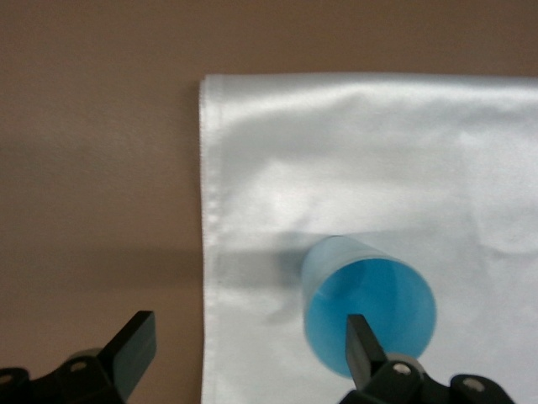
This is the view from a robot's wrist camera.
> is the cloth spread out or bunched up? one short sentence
The cloth is spread out mostly flat.
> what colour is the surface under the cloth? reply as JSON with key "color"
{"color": "brown"}
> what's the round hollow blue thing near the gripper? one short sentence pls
It's a blue cup.
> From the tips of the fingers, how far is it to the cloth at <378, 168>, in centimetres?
Roughly 15.6 cm.
